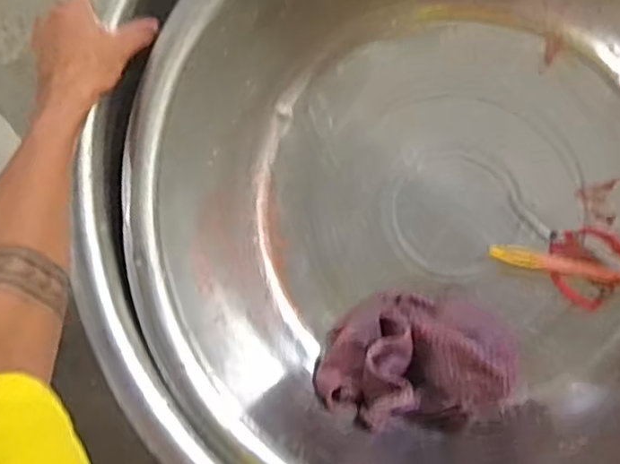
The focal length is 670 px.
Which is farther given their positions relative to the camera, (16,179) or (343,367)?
(343,367)

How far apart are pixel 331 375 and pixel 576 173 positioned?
13.76 inches

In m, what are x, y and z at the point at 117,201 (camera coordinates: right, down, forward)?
(-0.176, -0.028, 0.620)

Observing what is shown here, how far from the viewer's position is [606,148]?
0.730 m

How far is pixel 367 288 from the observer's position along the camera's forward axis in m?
0.744

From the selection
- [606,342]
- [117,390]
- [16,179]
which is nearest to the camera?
[16,179]

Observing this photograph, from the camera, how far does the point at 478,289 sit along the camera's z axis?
0.734m

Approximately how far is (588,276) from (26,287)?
0.555 m

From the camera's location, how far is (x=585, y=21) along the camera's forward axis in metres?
0.713

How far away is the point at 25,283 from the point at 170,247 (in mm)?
195

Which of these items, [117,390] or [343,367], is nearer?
[117,390]

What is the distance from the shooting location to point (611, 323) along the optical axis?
702 mm

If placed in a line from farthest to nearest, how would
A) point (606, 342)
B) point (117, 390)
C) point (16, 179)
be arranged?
point (606, 342), point (117, 390), point (16, 179)

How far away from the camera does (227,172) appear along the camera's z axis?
2.393 ft

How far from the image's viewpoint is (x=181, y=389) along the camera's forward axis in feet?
1.953

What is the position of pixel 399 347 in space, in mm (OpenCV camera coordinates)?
(92, 118, 687)

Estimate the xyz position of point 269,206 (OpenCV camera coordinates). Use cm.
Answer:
(-4.6, -2.9, 77.2)

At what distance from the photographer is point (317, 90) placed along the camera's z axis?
0.775 m

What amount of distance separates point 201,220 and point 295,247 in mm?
123

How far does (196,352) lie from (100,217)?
151 mm

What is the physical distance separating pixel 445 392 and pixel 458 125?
0.970ft

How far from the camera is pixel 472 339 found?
0.672 meters

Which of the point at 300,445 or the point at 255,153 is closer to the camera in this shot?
the point at 300,445
